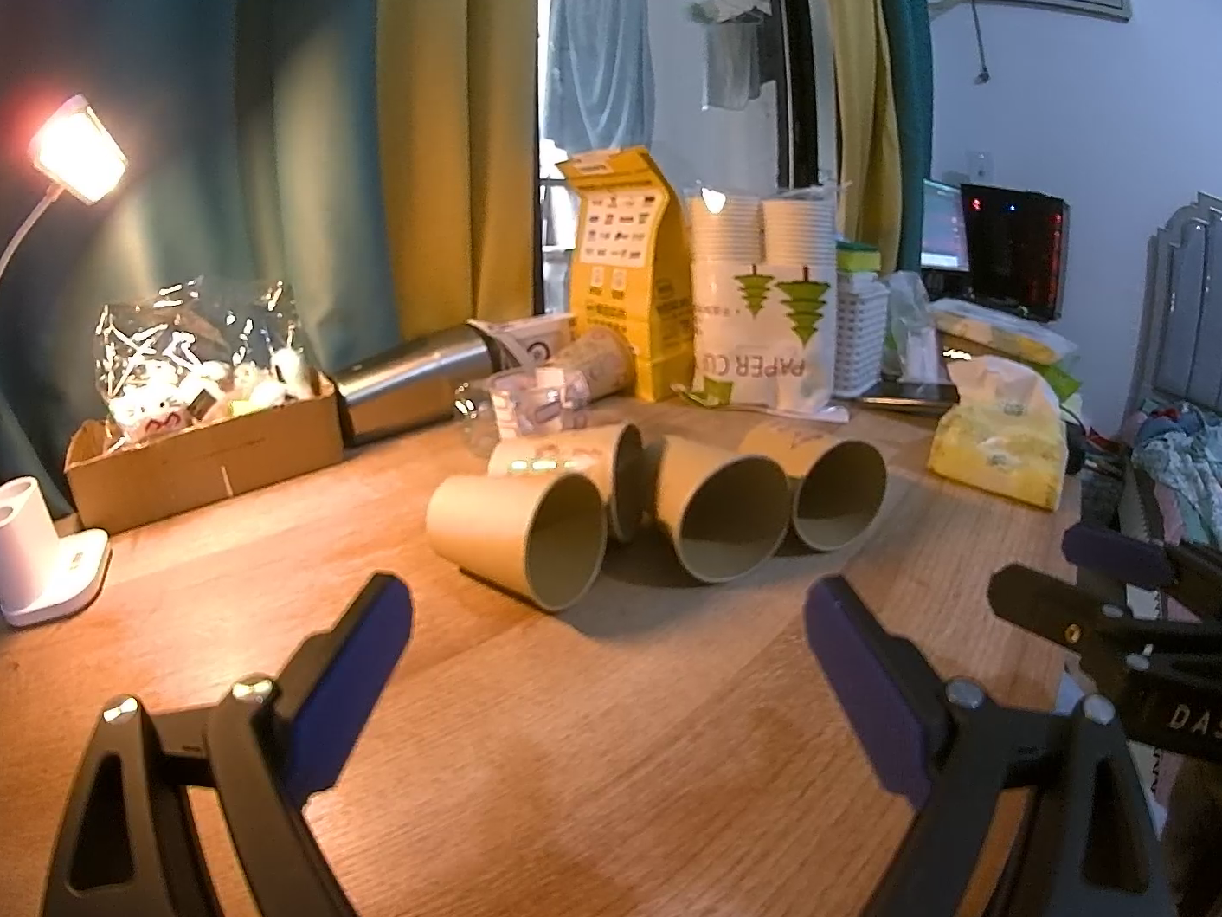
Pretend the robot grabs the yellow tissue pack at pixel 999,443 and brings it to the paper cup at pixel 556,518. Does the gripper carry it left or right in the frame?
Left

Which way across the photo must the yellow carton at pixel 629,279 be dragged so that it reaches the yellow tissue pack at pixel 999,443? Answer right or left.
Right

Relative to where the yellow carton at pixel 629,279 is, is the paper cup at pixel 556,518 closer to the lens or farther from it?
Closer

